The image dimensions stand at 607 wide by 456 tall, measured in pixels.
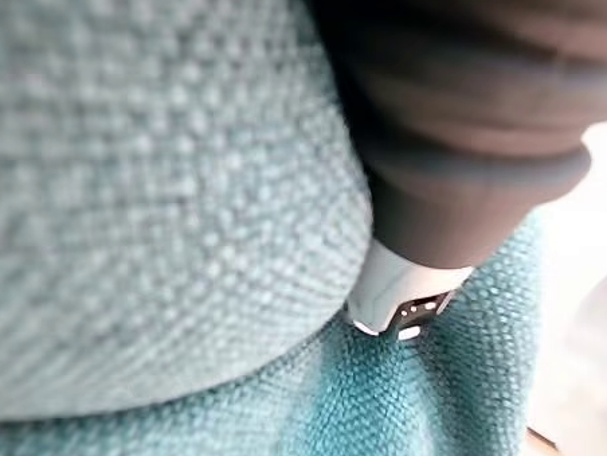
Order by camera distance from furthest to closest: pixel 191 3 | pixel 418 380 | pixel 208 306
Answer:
pixel 418 380
pixel 208 306
pixel 191 3

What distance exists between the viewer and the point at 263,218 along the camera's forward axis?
76 millimetres

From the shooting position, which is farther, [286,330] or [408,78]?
[286,330]

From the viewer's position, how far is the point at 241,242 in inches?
2.93

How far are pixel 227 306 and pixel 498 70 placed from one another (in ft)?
0.190

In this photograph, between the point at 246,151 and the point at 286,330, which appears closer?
the point at 246,151

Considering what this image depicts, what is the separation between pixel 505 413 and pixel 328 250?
2.37 inches

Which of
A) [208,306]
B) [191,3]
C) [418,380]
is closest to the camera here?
[191,3]

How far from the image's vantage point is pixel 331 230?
8.4cm

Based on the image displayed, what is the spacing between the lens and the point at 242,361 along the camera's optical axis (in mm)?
82

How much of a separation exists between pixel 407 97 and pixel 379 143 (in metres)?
0.013

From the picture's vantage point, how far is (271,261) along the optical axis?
8.0cm

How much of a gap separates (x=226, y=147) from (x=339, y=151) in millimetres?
25

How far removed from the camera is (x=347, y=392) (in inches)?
3.88

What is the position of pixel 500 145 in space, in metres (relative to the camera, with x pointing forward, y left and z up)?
(0.062, -0.030, 0.013)

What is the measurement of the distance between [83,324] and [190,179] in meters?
0.027

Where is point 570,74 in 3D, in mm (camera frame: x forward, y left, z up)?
(55, -36, 21)

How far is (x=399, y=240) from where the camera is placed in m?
0.088

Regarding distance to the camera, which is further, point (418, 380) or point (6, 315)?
point (418, 380)

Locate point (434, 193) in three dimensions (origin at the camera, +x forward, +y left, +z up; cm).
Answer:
(7.0, -2.3, 0.6)

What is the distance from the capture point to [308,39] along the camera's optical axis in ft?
0.207

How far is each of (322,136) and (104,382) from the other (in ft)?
0.183

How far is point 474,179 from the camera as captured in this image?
0.214 feet
